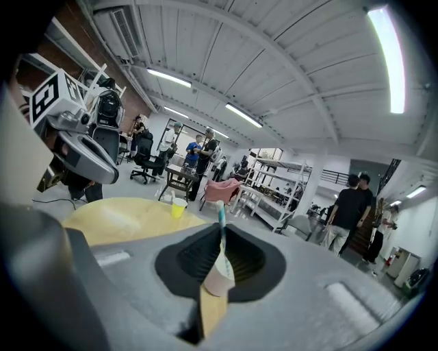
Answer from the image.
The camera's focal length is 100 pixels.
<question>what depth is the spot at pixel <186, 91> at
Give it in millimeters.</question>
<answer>roughly 2926 mm</answer>
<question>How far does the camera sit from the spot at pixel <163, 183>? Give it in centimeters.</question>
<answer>roughly 266.3 cm</answer>
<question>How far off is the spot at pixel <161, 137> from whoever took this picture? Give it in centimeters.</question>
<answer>roughly 506.5 cm</answer>
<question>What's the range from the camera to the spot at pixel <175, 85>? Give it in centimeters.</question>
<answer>roughly 273.0 cm</answer>
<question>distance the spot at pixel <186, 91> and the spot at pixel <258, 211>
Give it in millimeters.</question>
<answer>roughly 4706 mm</answer>
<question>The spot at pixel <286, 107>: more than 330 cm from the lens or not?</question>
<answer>no</answer>
